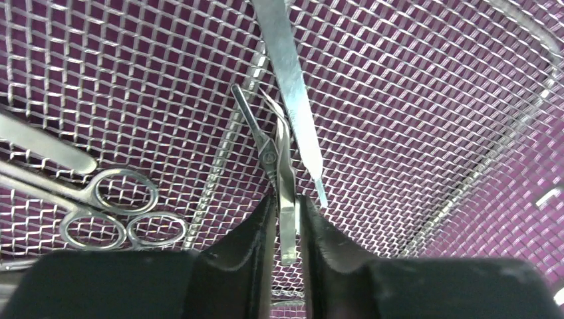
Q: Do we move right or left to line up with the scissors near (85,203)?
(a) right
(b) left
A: b
